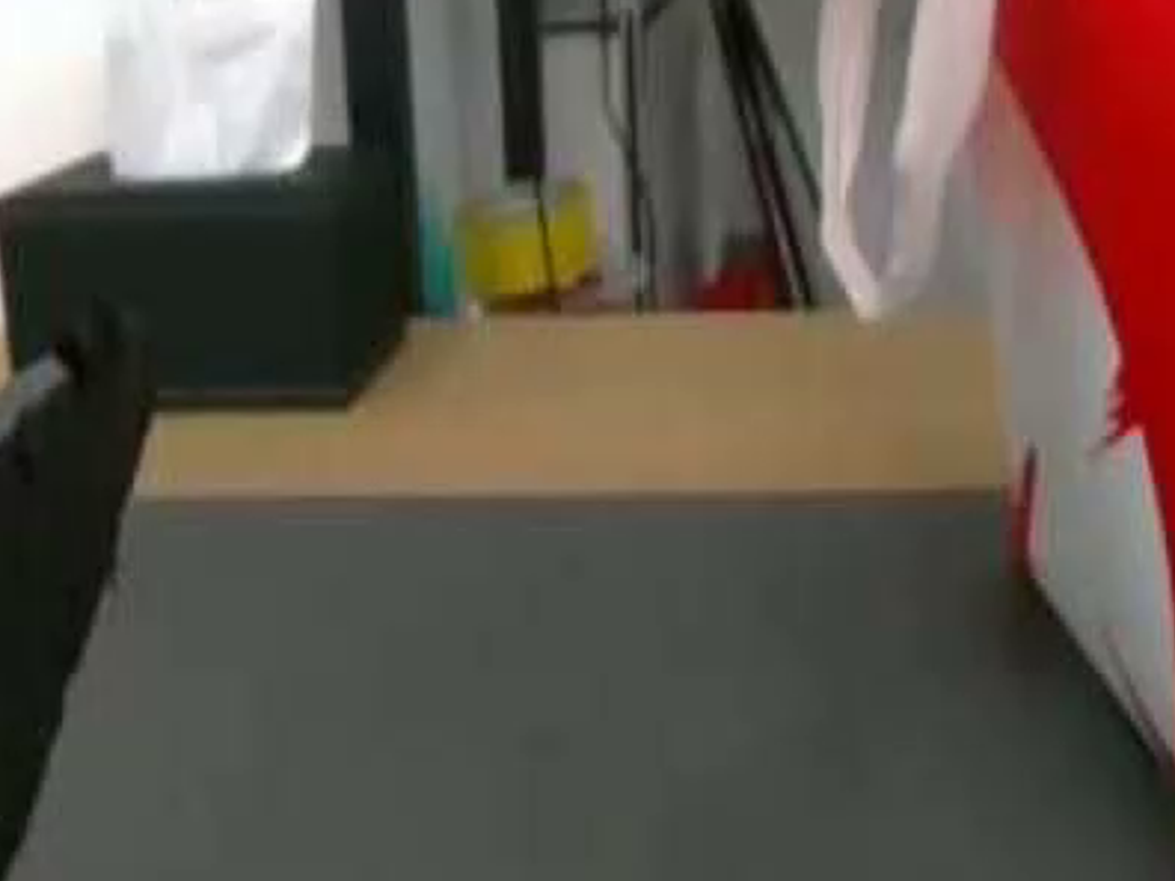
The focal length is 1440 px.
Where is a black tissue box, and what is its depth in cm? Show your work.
Position in the image: (262, 286)
Opposite edges: (5, 292), (405, 272)
Span in the image = √((405 − 5)² + (292 − 272)²) = 400 px
Physical span ≈ 22.3 cm
Depth = focal length × physical span / span in the image = 1440 × 22.3 / 400 = 80.3 cm
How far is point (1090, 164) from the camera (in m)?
0.372
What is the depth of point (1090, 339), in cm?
38.7
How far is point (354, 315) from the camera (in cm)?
80.3
